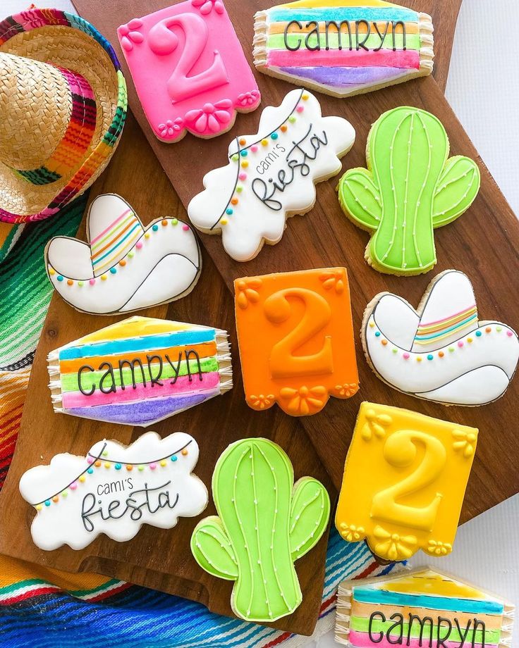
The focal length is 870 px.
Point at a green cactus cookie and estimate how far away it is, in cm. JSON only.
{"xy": [260, 527], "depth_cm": 48.4}
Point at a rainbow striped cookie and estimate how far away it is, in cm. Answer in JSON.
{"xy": [139, 370], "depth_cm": 48.8}
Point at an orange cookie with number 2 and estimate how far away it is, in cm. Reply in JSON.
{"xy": [296, 339], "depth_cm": 46.3}
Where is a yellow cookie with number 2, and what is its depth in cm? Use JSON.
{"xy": [405, 482], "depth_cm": 46.6}
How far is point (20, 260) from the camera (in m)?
0.533
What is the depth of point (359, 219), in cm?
47.9
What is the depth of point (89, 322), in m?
0.504
